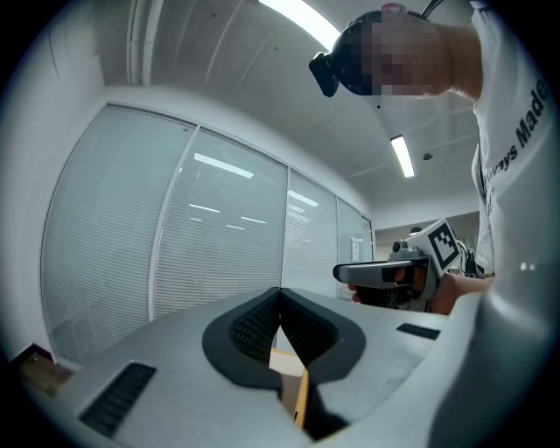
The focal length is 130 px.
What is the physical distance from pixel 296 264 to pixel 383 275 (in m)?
1.386

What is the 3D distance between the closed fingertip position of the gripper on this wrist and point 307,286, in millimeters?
1607

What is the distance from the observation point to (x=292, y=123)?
6.301 ft

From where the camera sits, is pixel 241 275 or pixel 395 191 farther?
pixel 395 191

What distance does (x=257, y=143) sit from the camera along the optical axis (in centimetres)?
140.8

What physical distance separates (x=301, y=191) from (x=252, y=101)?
1.490 metres

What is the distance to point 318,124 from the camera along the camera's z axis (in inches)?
84.04

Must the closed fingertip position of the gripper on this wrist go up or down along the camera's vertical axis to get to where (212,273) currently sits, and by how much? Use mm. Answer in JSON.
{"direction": "down", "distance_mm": 341}

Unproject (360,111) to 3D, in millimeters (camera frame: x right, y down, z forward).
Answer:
(1431, -1992, 1716)

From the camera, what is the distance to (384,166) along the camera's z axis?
2739 millimetres

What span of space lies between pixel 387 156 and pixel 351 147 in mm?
958

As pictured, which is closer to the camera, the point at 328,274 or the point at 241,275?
the point at 241,275

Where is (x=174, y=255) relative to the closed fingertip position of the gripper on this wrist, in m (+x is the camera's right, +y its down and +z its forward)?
(-0.774, 0.179, 0.682)

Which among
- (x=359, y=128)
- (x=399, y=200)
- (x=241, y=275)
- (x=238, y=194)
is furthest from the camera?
(x=399, y=200)

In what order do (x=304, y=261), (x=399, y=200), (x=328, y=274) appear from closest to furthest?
(x=304, y=261)
(x=328, y=274)
(x=399, y=200)

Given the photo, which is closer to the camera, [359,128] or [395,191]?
[359,128]

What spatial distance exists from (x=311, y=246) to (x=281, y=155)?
1.243 meters

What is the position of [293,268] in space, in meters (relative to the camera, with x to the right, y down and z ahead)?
(0.143, 0.500, 1.411)

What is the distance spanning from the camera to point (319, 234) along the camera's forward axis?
1.792 m

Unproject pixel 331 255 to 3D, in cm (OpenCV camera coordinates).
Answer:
(76.4, 49.9, 189.4)

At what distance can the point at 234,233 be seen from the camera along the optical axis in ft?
3.607

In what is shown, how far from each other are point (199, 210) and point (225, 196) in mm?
251

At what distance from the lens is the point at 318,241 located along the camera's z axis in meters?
1.746

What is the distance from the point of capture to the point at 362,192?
10.697 ft

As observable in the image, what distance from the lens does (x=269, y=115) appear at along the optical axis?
1.623 m

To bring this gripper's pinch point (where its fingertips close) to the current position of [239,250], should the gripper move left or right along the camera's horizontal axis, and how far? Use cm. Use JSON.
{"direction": "left", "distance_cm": 36.3}

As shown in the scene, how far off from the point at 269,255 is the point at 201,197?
31.93 inches
